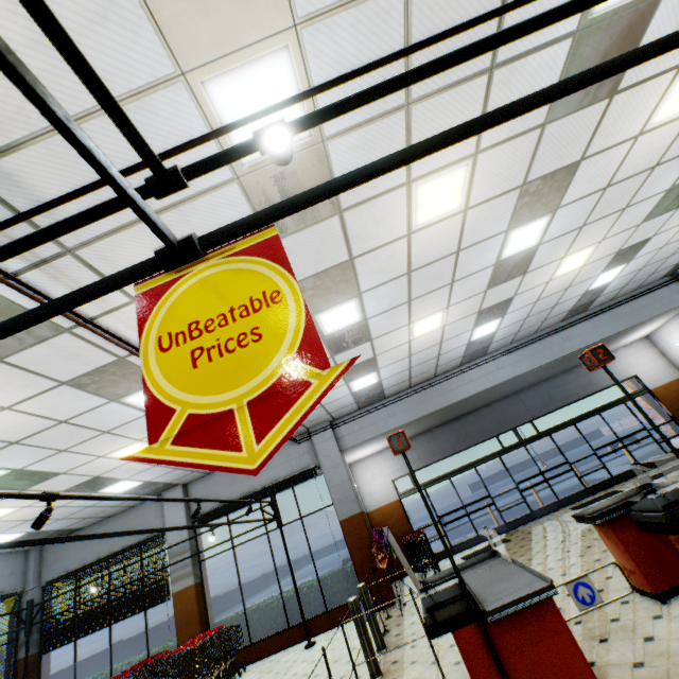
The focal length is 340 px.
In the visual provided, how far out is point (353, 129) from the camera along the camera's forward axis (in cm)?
327

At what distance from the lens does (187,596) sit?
31.0 feet

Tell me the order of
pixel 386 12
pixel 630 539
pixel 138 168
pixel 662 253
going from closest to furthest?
pixel 138 168
pixel 386 12
pixel 630 539
pixel 662 253

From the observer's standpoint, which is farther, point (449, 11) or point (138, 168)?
point (449, 11)

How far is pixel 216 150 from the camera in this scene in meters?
2.98

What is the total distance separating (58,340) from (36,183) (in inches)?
84.2

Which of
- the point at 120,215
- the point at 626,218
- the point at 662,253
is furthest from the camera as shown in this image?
the point at 662,253

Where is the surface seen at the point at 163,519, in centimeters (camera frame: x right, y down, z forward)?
(-554, 568, 1072)

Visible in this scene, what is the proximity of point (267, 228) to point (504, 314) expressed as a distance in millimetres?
8726

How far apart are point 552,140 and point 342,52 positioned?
10.3 feet

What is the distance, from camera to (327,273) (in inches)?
192

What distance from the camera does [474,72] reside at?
3232 millimetres

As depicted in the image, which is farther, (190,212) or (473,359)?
(473,359)

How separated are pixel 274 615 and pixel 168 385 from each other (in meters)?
11.1

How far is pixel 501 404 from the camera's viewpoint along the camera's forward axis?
1318 centimetres

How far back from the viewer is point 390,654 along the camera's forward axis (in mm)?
5617

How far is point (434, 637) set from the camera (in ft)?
9.36

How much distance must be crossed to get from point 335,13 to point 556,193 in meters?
4.38

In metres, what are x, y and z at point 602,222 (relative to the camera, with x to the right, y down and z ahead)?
(5.05, -2.26, 6.54)

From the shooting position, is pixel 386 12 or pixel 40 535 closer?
pixel 386 12

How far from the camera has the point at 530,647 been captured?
2721 mm

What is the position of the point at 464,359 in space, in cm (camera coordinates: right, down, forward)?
(390, 61, 1063)

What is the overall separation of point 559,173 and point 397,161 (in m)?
5.04
